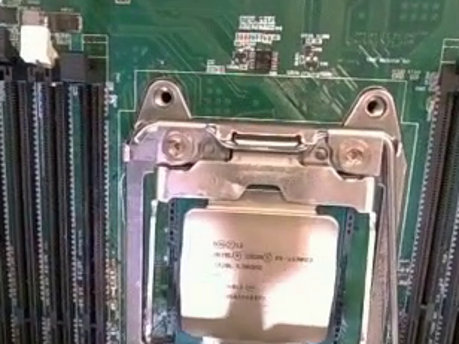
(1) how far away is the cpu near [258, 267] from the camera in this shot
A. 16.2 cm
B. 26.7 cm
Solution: A
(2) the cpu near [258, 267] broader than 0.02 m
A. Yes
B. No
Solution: A
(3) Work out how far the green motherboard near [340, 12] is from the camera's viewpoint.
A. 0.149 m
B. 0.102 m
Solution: A
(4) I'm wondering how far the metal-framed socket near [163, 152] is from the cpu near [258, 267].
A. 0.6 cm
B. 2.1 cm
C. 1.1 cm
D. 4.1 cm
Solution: D
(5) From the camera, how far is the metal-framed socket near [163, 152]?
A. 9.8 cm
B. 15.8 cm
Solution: B
